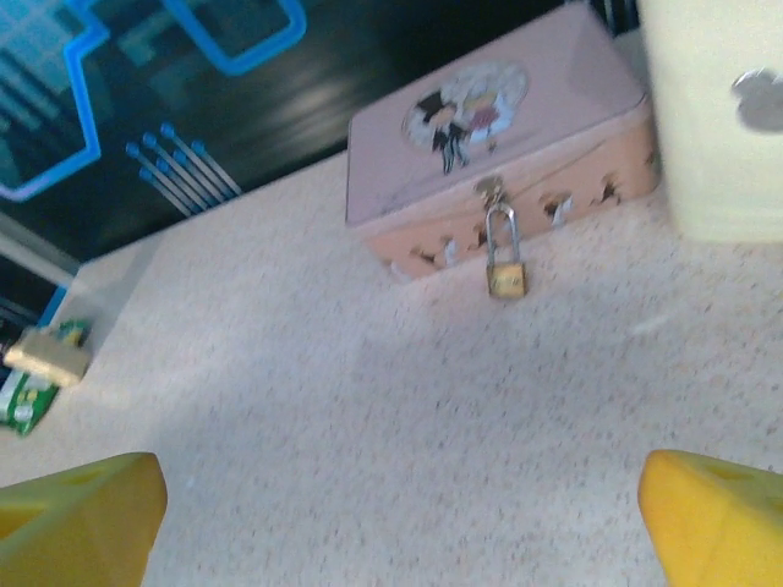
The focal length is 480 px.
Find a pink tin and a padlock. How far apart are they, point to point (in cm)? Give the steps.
Pink tin: pixel (489, 159), depth: about 36.2 cm
Padlock: pixel (505, 275), depth: about 37.9 cm
Offset in the image plane: about 8.9 cm
Depth offset = 37.9 - 36.2 = 1.7 cm
Straight-line distance = sqrt(offset in the image plane^2 + depth offset^2) = sqrt(8.9^2 + 1.7^2) = 9.1 cm
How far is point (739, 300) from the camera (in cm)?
30.4
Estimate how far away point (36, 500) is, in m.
0.072
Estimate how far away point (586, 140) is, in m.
0.335
